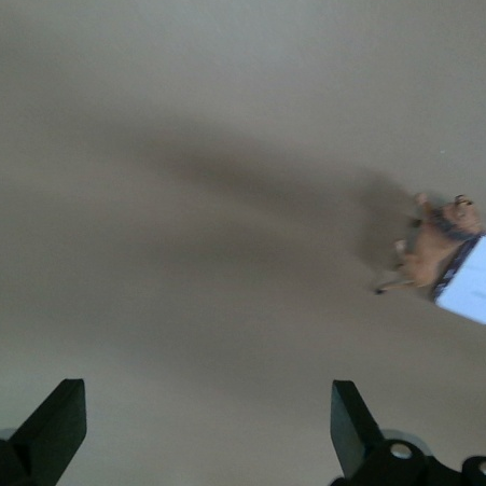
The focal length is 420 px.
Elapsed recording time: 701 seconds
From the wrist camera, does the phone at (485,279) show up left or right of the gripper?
right
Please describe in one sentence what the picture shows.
The picture shows a plain surface with a small animal figurine beside a device with a lit screen at the right edge, and two gripper jaws at the bottom.
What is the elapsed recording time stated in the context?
The elapsed recording time is 701 seconds.
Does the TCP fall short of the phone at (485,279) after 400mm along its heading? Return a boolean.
False
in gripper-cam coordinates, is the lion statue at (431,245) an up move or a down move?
up
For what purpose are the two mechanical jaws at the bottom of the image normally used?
Grasping and holding objects
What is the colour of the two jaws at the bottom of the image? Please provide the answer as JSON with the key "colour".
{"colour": "black"}
